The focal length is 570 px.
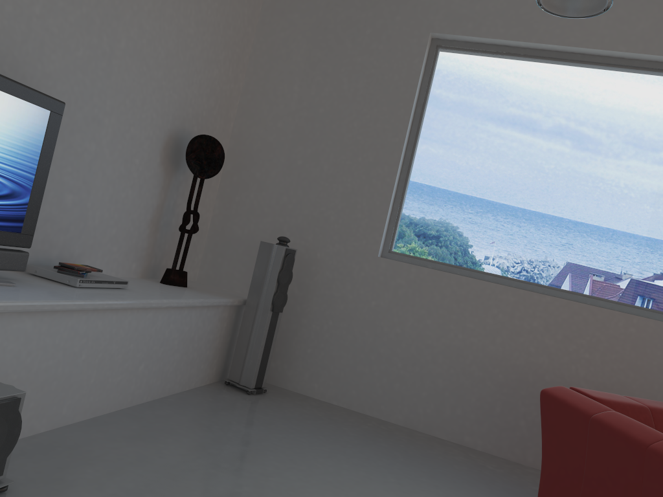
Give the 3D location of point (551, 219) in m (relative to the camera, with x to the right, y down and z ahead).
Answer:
(1.62, -0.21, 4.24)

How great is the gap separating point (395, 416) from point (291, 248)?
4.89 ft

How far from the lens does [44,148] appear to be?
9.21ft

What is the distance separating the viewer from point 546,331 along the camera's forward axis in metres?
4.07

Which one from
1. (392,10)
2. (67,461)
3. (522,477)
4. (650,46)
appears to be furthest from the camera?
(392,10)

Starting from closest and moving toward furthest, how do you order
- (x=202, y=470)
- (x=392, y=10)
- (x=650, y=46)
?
(x=202, y=470), (x=650, y=46), (x=392, y=10)

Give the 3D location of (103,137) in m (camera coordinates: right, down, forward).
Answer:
(-1.39, -0.68, 3.52)

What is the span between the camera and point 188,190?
4.51 meters

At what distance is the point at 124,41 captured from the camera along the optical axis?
3.51m

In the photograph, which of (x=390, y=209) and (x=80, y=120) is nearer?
(x=80, y=120)

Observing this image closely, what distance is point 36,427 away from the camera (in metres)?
2.67

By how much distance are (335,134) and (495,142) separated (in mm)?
1254

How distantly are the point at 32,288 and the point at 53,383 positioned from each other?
0.46 m

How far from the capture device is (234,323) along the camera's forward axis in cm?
441

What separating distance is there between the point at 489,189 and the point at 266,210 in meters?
1.80

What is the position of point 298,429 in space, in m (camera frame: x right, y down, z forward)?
(-0.21, 1.15, 3.66)

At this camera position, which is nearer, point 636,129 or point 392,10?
point 636,129

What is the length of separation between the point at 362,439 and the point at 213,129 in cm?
266

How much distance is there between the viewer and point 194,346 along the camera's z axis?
12.8 ft

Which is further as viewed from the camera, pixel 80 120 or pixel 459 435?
pixel 459 435

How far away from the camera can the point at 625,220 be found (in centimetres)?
409

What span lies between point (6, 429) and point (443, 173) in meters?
3.42

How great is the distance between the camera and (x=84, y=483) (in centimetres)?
232
